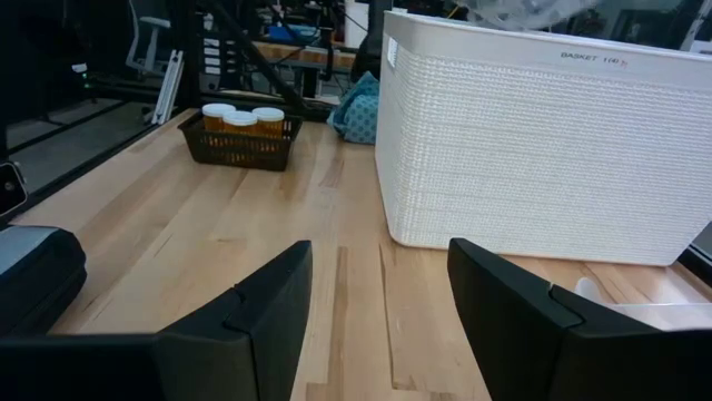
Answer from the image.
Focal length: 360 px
Distance from the fingertips to the small black basket at pixel (218,148): 430 millimetres.
Taken left-right from the claw, the white basket at pixel (545,139) is located 160 millimetres right.
The approach depth from the fingertips to the white basket at pixel (545,139) is about 223 millimetres.
